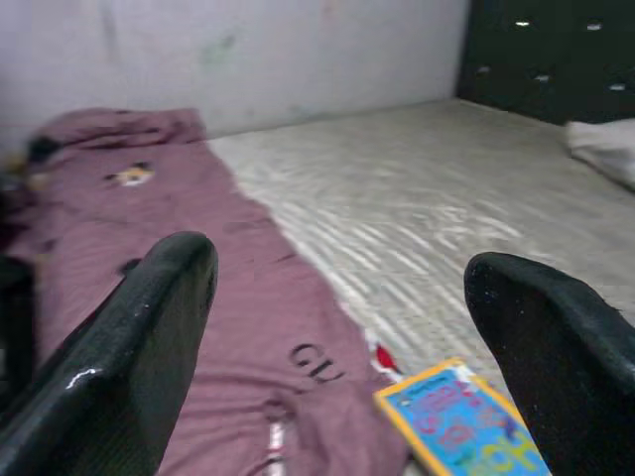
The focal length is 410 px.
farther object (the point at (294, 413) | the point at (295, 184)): point at (295, 184)
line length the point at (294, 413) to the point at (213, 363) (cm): 14.4
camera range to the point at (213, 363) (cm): 54.7
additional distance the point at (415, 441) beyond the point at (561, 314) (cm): 37.9
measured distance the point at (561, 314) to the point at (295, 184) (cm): 103.1
